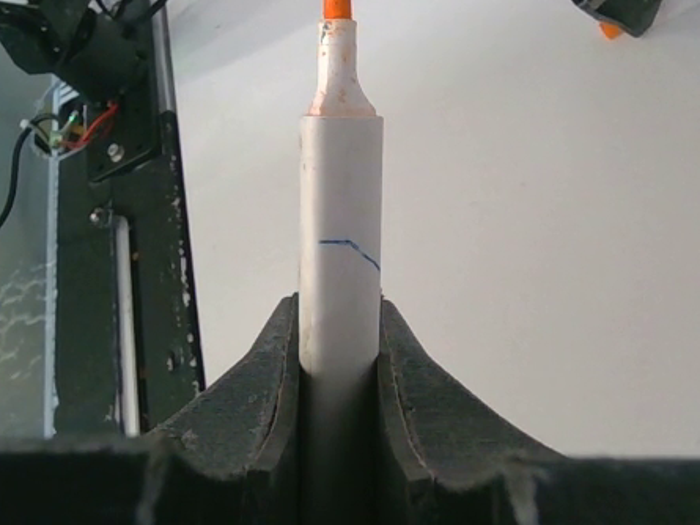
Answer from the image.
### the depth at pixel (567, 513)? A rough figure will do. Tell me briefly.
Approximately 33 mm.

### depth from camera for pixel (136, 349)
A rough figure will do. Tell me briefly.
Close to 472 mm.

### Estimate the distance from the camera to pixel (291, 464). A rough figure will do. Tell me briefly.
Maybe 86 mm.

### Compared with pixel (252, 442), is pixel (176, 319) farther from the camera?
yes

### How far does the camera sit from pixel (77, 106)? A rough figure will do. Tell me briefly.
Roughly 597 mm from the viewpoint.

### distance from camera to pixel (524, 10)? A rough figure will do. Tell me briefly.
Somewhere near 443 mm.

